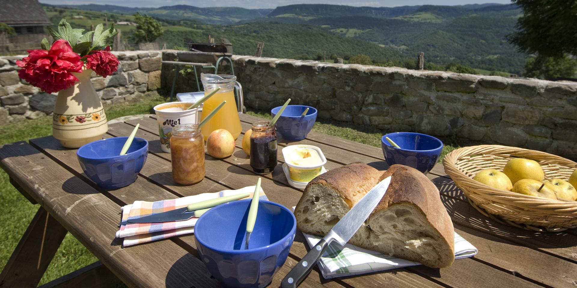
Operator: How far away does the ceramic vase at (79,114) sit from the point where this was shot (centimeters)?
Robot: Around 95.0 cm.
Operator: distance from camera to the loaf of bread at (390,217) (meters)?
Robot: Around 0.574 m.
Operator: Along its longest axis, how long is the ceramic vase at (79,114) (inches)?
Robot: Around 7.7 in.
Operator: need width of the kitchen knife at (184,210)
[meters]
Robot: Around 0.022 m.
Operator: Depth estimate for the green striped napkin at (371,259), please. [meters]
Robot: Around 0.566 m.
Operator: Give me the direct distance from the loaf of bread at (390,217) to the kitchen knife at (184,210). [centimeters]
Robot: Around 34.2 cm.
